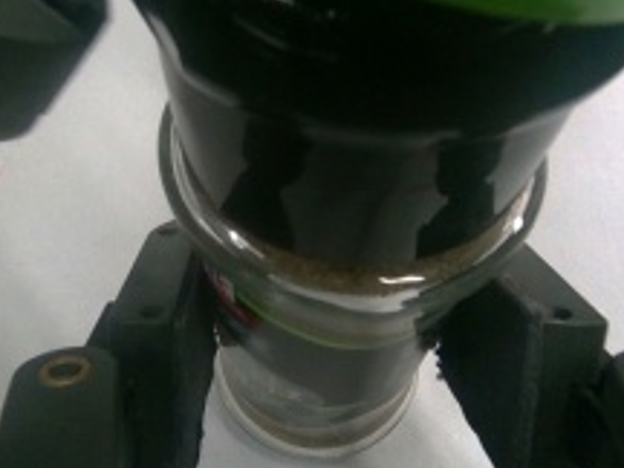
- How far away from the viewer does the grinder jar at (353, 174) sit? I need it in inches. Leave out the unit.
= 1.8
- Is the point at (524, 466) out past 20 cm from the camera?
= Nope.
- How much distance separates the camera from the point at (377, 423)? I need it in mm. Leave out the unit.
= 102
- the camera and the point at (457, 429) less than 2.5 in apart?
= Nope.
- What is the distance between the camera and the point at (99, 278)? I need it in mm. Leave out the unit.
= 143
